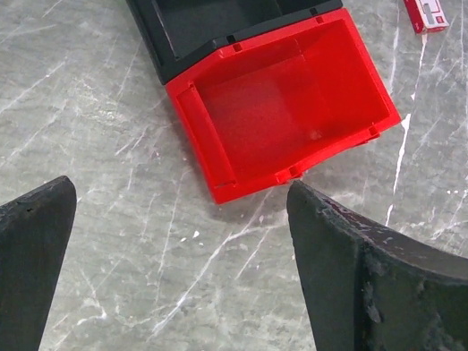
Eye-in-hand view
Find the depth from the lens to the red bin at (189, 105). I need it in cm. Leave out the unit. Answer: 34.3
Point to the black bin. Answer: (139, 3)
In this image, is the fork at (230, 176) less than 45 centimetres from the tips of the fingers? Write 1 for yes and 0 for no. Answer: can't see any fork
